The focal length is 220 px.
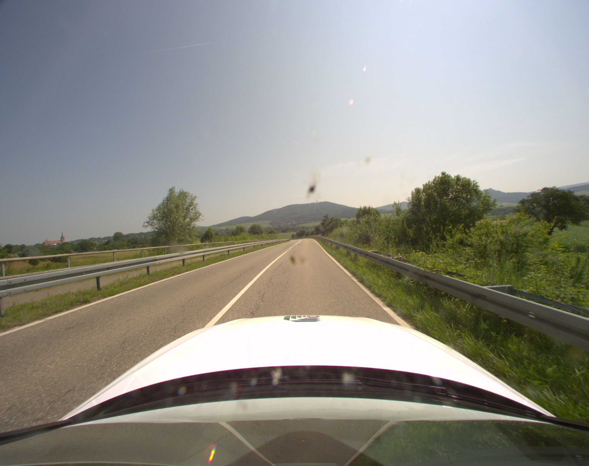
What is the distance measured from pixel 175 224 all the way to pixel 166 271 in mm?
19220

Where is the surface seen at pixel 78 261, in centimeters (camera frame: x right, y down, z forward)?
(-1047, 141, 1050)

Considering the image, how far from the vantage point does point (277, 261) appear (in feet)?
36.7

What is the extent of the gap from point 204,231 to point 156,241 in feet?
23.8

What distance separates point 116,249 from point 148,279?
687cm

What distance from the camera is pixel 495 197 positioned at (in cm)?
1128

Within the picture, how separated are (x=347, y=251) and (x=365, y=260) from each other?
284 centimetres

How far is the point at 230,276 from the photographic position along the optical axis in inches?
293

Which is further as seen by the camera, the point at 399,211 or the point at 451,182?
the point at 399,211

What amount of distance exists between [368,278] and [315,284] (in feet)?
4.73

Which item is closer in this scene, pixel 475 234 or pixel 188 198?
pixel 475 234

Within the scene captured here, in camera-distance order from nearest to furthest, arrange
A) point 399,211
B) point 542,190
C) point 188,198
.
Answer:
point 399,211, point 188,198, point 542,190

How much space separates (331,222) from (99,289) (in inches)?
1822

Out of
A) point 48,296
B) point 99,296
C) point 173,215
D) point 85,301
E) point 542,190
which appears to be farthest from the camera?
point 542,190

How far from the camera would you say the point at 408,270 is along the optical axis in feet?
16.6

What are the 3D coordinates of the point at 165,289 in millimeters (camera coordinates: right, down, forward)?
(-3542, 1520, 5864)

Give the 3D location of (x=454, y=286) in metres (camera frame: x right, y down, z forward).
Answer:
(2.50, 0.86, 3.53)

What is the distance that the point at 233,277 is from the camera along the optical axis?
7255mm

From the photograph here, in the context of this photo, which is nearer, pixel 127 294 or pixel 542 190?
pixel 127 294

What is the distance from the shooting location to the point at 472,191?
37.4 ft

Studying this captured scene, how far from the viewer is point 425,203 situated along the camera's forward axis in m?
11.4

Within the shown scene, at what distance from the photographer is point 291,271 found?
8227 millimetres

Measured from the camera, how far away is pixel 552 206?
5267 centimetres
